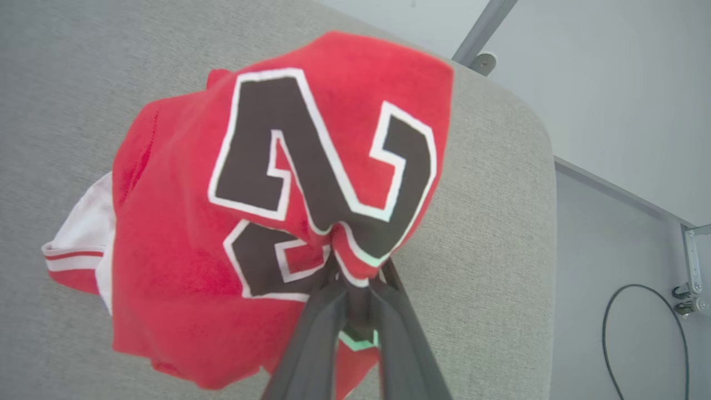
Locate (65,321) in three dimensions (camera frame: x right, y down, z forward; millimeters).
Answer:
(-183, 77, 165)

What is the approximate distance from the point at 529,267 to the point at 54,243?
374mm

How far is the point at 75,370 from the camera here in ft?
0.529

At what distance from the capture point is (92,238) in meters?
0.159

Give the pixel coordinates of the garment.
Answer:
[183, 245]

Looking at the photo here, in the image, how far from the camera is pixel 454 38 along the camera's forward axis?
472 millimetres

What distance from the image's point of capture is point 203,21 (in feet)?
0.832

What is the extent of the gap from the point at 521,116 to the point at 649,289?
0.823 metres

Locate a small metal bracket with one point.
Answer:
(689, 289)

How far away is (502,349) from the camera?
23.5cm

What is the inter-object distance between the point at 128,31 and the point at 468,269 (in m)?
0.365

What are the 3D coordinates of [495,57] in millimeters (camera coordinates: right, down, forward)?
(286, -288, 545)

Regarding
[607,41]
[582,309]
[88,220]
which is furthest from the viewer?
[582,309]

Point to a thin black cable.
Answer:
(642, 286)

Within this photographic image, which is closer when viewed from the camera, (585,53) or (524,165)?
(524,165)

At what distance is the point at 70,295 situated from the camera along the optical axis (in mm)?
169

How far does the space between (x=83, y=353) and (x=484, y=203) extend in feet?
1.117

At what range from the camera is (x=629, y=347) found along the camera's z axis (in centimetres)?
67.0

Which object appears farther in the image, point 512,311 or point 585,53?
point 585,53

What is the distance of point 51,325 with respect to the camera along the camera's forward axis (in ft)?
0.534

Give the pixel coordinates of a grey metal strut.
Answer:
(477, 30)
